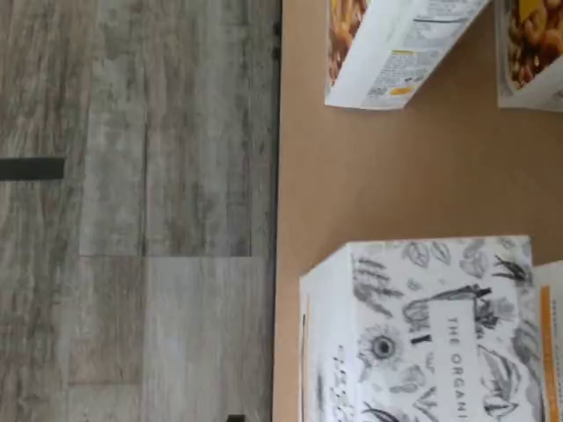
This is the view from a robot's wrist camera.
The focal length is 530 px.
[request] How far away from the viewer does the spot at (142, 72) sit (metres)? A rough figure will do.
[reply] It's roughly 0.45m from the lens.
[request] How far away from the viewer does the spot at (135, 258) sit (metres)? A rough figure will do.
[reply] It's roughly 0.42m from the lens.
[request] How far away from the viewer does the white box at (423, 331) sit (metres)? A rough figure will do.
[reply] It's roughly 0.17m from the lens.
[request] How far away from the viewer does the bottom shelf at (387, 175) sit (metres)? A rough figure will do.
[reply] It's roughly 0.37m from the lens.
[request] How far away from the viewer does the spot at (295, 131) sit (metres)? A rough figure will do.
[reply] It's roughly 0.38m from the lens.
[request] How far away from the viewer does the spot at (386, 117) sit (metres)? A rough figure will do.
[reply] It's roughly 0.38m from the lens.
